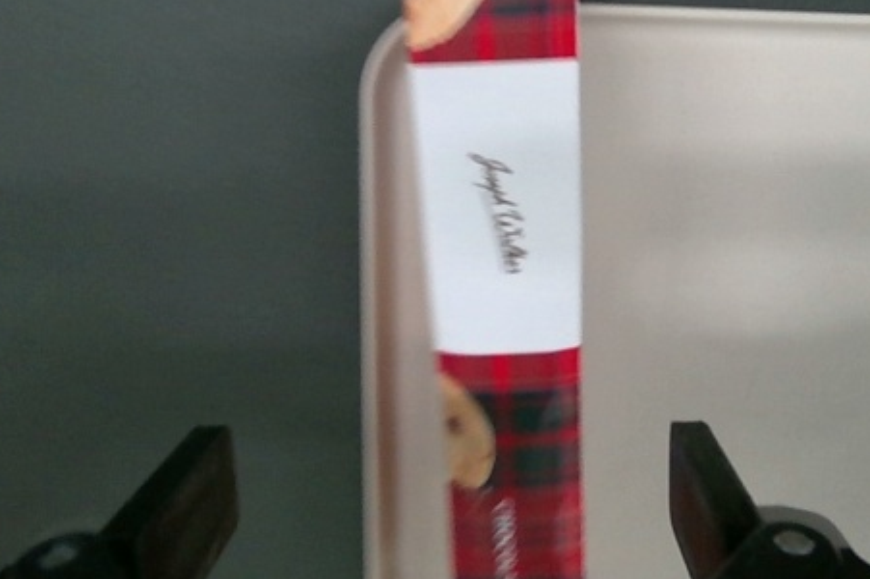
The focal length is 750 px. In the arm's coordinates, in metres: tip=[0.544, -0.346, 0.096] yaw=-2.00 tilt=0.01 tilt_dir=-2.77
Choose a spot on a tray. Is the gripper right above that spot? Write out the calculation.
Tray: at (842, 294)
Where the gripper would land: (450, 390)
Error right in the image ≈ 0.130 m
Error up in the image ≈ -0.001 m
Image right, in the arm's axes = (cos(yaw), sin(yaw)) = (cos(-2.00), sin(-2.00)) = (-0.416, -0.909)
Image up, in the arm's axes = (-sin(yaw), cos(yaw)) = (0.909, -0.416)
Move = error right * image right + error up * image up = 0.130 * (-0.416, -0.909) + (-0.001) * (0.909, -0.416) = (-0.055, -0.118) m
New position = tip + move = (0.544, -0.346) + (-0.055, -0.118) = (0.489, -0.464) m
Distance to move = sqrt((-0.055)^2 + (-0.118)^2) = 0.130 m
Lined up (within 0.02 m)? 0.130 >= 0.02, so no
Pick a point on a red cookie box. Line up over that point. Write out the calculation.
Red cookie box: at (496, 294)
Where the gripper would land: (450, 390)
Error right in the image ≈ 0.012 m
Error up in the image ≈ 0.025 m
Image right, in the arm's axes = (cos(yaw), sin(yaw)) = (cos(-2.00), sin(-2.00)) = (-0.416, -0.909)
Image up, in the arm's axes = (-sin(yaw), cos(yaw)) = (0.909, -0.416)
Move = error right * image right + error up * image up = 0.012 * (-0.416, -0.909) + 0.025 * (0.909, -0.416) = (0.018, -0.021) m
New position = tip + move = (0.544, -0.346) + (0.018, -0.021) = (0.562, -0.367) m
Distance to move = sqrt(0.018^2 + (-0.021)^2) = 0.028 m
Lined up to begin with (within 0.02 m)? 0.028 >= 0.02, so no
